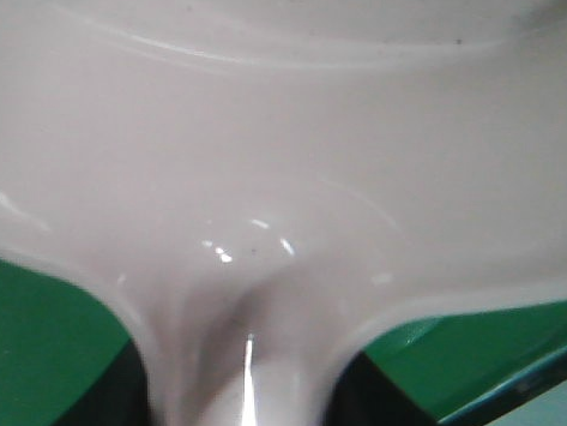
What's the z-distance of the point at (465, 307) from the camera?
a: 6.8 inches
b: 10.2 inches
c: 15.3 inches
a

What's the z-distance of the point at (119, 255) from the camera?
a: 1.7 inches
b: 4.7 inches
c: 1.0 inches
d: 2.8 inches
b

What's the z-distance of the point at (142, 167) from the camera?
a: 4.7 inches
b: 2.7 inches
a

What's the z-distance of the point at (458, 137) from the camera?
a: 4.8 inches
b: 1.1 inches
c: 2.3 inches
a

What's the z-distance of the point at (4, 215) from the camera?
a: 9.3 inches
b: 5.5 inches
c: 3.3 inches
b

